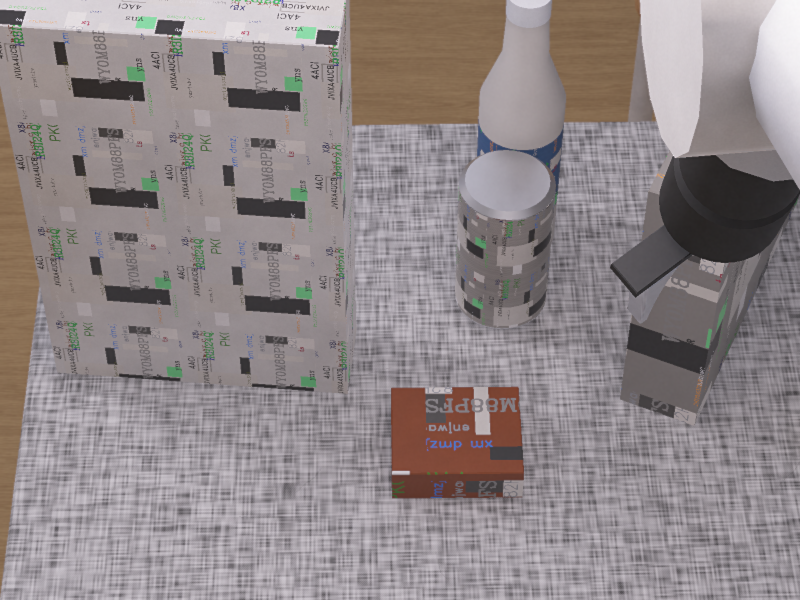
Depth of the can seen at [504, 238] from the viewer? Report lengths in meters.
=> 1.4
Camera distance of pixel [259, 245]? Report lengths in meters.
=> 1.3
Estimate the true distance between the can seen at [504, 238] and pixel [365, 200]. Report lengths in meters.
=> 0.2
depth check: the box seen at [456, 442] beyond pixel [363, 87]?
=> No
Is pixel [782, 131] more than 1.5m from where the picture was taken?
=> No
